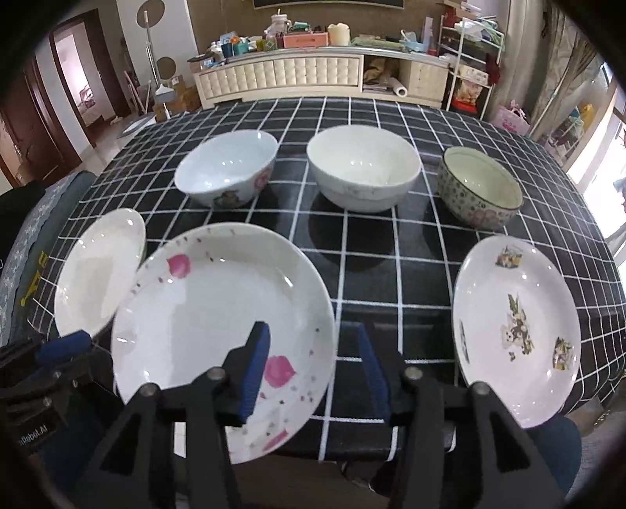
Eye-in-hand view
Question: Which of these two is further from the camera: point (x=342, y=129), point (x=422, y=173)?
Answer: point (x=422, y=173)

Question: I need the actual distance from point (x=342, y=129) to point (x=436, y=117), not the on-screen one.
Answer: roughly 30.2 cm

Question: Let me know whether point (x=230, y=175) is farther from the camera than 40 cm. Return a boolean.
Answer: false

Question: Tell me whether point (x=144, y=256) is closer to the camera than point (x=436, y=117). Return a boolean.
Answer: true

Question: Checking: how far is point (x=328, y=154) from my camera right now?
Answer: roughly 23.7 cm

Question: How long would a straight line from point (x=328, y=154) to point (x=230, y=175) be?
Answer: roughly 11.9 cm

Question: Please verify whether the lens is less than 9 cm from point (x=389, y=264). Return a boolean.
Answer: false

